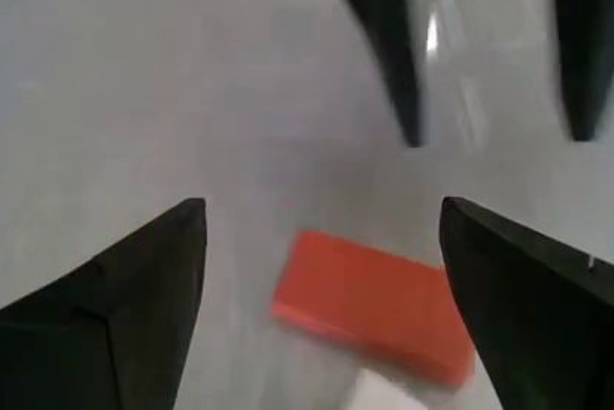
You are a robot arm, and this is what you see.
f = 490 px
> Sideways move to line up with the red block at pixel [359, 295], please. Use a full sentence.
The left/right gap between the gripper fingers and the red block at pixel [359, 295] measures 18 millimetres right.
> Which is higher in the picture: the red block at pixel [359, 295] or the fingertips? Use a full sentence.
In the picture, the fingertips appear higher than the red block at pixel [359, 295].
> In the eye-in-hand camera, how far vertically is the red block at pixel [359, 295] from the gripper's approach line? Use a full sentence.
In the gripper frame, the vertical correction needed to align with the red block at pixel [359, 295] is 45 millimetres down.
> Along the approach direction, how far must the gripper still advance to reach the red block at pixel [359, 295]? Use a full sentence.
The along-axis distance from the fingertips to the red block at pixel [359, 295] works out to 31 millimetres.
